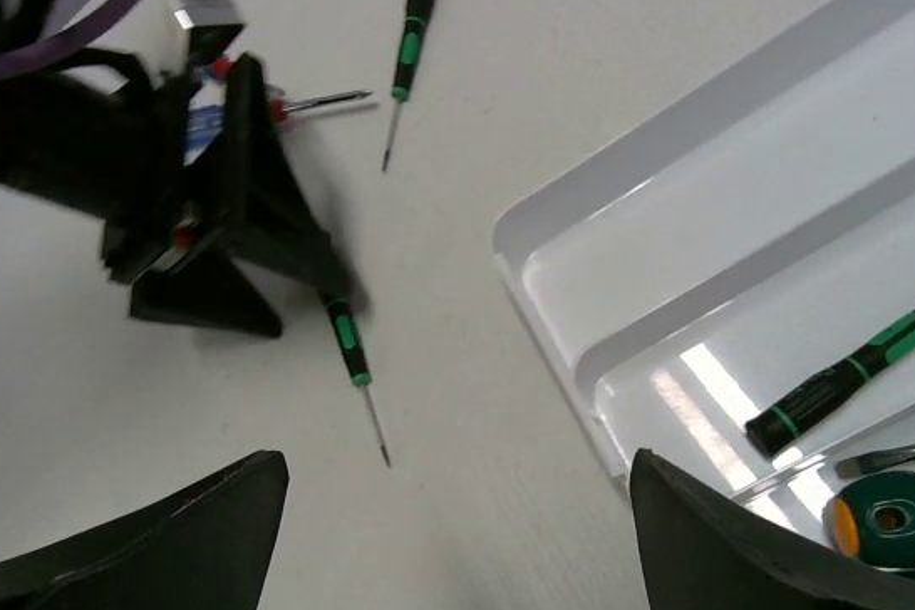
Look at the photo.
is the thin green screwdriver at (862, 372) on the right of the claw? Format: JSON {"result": true}
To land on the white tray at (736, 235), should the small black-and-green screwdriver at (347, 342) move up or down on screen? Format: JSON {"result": "up"}
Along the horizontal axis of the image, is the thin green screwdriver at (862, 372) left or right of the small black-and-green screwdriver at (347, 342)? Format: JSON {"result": "right"}
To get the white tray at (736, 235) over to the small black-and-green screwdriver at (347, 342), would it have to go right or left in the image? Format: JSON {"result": "left"}
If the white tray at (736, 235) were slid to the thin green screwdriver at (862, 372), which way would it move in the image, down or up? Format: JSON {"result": "down"}
